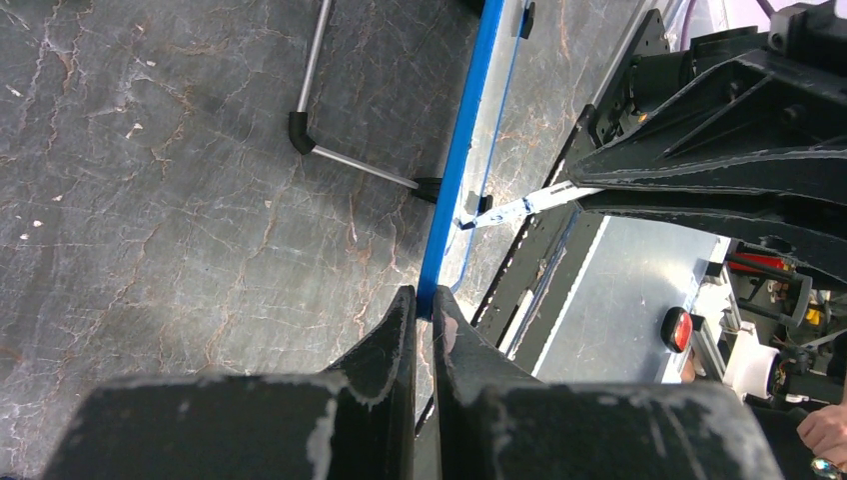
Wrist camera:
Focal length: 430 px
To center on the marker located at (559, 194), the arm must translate right.
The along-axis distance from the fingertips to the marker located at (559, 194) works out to 2.4 inches.
